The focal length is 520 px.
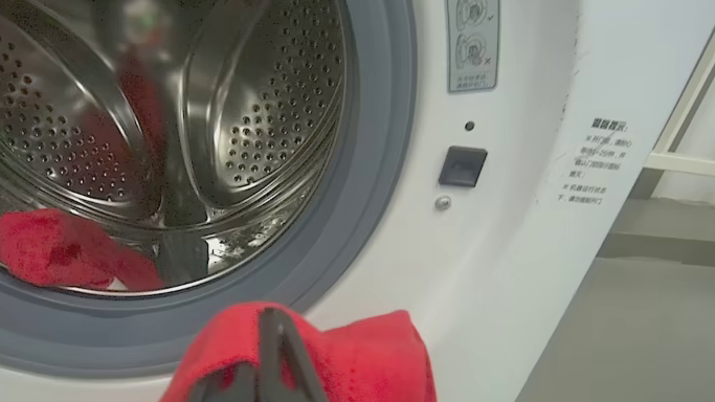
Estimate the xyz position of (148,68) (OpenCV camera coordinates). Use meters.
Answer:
(-0.234, -0.150, 0.558)

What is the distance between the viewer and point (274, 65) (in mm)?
554

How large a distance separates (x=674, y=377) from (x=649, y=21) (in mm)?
932

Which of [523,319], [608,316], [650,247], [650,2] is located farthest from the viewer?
[650,247]

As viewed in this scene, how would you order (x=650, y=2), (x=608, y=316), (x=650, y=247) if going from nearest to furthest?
(x=650, y=2)
(x=608, y=316)
(x=650, y=247)

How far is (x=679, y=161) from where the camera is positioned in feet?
5.209

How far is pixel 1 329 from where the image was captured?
0.925 ft

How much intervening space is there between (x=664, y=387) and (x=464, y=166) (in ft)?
2.882

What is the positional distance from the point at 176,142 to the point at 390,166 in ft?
1.264

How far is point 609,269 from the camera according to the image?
1.349 meters

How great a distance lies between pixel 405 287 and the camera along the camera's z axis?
33.9cm

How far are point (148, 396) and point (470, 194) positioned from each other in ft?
0.823

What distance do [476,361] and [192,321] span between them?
0.642 feet

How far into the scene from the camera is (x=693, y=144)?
1590 mm

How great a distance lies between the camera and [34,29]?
0.512m

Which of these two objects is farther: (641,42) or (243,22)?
(243,22)

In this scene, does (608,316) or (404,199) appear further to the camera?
(608,316)

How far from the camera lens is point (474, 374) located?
368 mm

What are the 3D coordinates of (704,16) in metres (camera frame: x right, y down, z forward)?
(0.165, -0.089, 0.284)

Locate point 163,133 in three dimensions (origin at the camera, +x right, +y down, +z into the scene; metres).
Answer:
(-0.230, -0.081, 0.593)

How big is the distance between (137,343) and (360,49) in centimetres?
22.8

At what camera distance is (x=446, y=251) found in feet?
1.093

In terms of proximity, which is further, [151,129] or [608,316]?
[608,316]
